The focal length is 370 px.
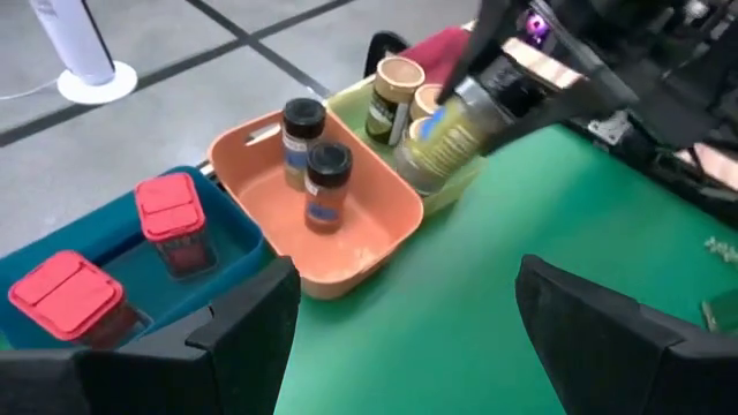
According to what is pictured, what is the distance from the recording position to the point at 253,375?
7.4cm

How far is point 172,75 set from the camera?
1.79 m

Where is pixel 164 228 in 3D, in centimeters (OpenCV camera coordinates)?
(-17.4, 1.5, 31.0)

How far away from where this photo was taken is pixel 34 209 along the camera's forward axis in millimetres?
1286

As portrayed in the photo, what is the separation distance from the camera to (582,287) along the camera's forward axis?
8.1 centimetres

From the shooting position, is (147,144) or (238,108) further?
(238,108)

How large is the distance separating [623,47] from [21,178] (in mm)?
1821

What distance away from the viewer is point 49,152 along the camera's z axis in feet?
4.69

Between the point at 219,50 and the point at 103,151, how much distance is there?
2.717 ft

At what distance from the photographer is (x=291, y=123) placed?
381 millimetres

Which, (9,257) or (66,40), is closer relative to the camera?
(9,257)

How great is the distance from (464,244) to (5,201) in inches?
63.74

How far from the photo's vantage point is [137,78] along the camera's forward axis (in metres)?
1.74

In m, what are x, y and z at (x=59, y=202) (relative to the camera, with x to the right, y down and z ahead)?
(-1.115, -0.031, 1.315)

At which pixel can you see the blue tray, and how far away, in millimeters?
(121,227), 353 millimeters

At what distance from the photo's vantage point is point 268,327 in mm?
80

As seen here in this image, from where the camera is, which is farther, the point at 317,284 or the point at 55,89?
the point at 55,89

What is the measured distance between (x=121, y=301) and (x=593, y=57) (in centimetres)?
36.3
